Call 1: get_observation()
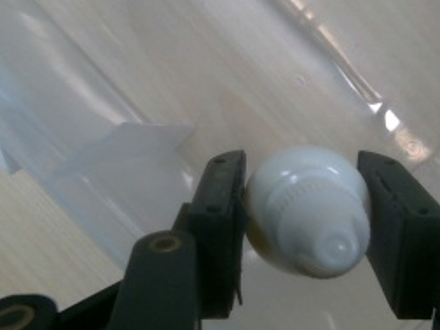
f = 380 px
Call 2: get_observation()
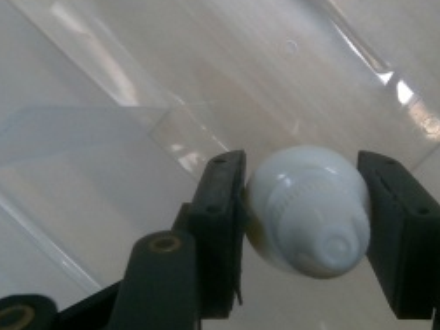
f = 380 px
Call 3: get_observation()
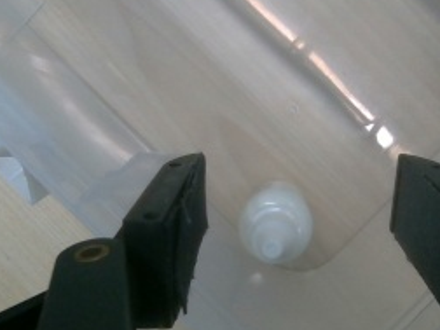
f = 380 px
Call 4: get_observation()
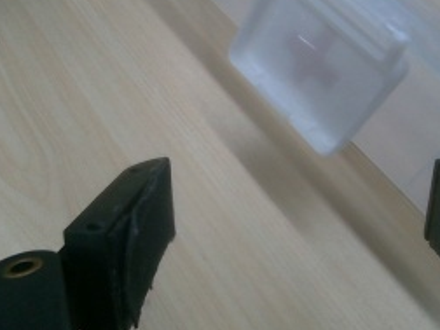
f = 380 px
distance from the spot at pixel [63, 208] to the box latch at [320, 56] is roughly 15.2 centimeters
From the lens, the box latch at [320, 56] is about 14.5 centimeters away.
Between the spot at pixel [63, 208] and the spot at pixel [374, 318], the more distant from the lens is the spot at pixel [63, 208].
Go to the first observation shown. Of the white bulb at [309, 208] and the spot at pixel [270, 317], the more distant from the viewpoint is the spot at pixel [270, 317].
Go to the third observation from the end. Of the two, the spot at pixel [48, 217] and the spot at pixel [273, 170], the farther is the spot at pixel [48, 217].
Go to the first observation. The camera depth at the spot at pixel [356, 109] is 18.4 centimeters.
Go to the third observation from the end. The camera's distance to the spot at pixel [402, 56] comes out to 14.8 centimeters.
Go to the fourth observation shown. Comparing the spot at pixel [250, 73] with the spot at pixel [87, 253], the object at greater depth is the spot at pixel [250, 73].
